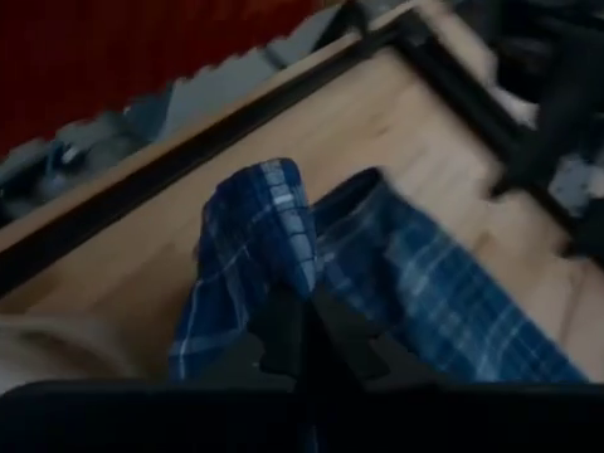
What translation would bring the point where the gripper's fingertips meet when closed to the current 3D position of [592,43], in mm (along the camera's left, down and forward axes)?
(-126, -101, 80)

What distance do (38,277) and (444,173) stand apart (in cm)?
44.9

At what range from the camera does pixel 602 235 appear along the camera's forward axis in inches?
6.83

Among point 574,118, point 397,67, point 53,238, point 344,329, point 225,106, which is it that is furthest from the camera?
point 397,67

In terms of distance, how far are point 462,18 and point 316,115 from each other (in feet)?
1.390

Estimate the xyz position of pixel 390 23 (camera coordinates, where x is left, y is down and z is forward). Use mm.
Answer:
(-124, -286, 585)

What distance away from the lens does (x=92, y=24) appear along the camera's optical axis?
21.9 centimetres

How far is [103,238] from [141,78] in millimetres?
125

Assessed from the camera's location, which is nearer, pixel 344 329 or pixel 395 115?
pixel 344 329

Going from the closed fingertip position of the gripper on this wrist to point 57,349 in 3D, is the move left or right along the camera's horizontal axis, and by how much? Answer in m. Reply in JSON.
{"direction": "left", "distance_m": 0.155}

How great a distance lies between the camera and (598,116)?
204mm

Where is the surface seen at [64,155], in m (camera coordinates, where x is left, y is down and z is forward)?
(0.186, -0.056, 0.304)

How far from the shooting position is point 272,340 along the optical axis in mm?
70

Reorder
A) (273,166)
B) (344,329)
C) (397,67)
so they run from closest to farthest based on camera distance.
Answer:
(344,329) < (273,166) < (397,67)

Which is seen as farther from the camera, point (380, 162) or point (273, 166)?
point (380, 162)

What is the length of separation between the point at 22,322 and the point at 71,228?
8.1 cm

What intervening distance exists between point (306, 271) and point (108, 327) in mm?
234

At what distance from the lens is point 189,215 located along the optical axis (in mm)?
346

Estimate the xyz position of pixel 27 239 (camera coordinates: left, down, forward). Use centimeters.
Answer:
(19.6, 0.9, 27.4)

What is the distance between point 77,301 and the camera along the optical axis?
0.278 m

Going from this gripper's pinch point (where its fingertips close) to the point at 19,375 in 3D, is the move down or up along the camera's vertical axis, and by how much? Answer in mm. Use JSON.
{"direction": "down", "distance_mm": 65}

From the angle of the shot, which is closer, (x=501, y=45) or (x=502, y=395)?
(x=502, y=395)

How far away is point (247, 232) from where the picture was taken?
0.380 feet

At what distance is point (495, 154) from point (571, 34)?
1.353 feet

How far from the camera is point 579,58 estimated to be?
0.192 meters

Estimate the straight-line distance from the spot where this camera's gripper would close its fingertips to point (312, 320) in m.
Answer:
0.026

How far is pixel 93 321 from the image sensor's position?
0.904 feet
